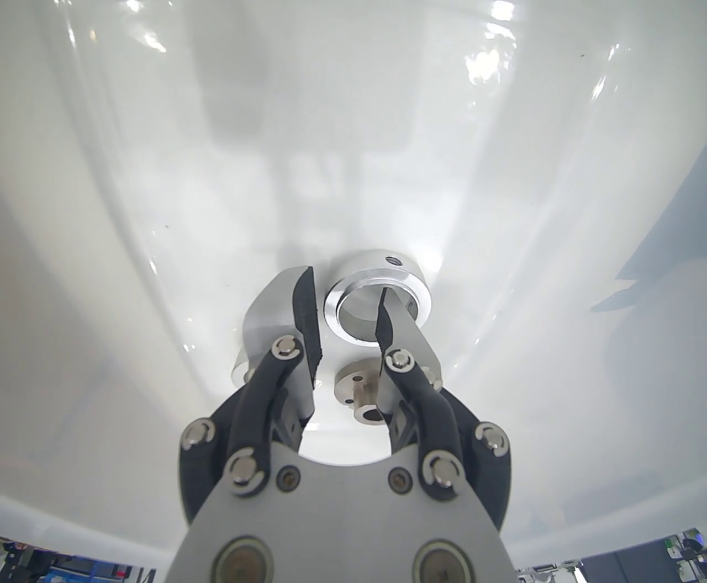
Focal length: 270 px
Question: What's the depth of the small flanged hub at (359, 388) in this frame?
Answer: Along the camera's viewing axis, the small flanged hub at (359, 388) is 16.7 centimetres out.

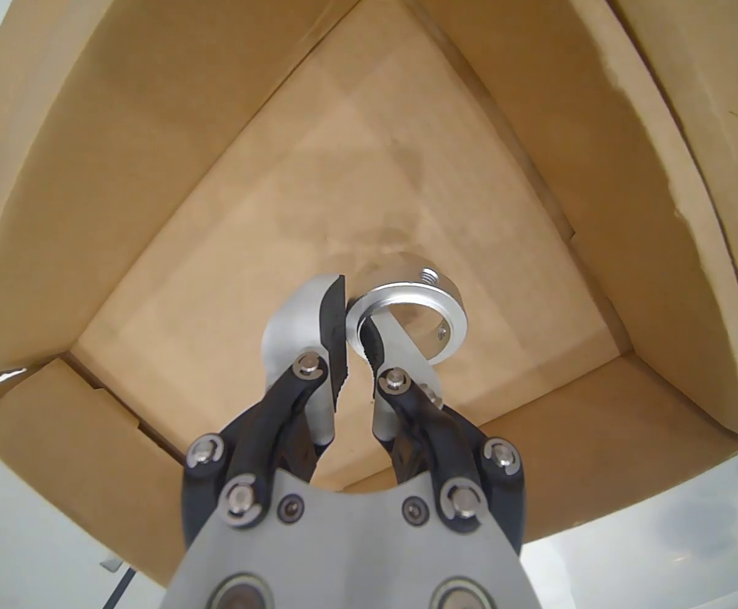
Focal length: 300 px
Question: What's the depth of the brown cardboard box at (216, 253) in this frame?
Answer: Along the camera's viewing axis, the brown cardboard box at (216, 253) is 15.2 centimetres out.

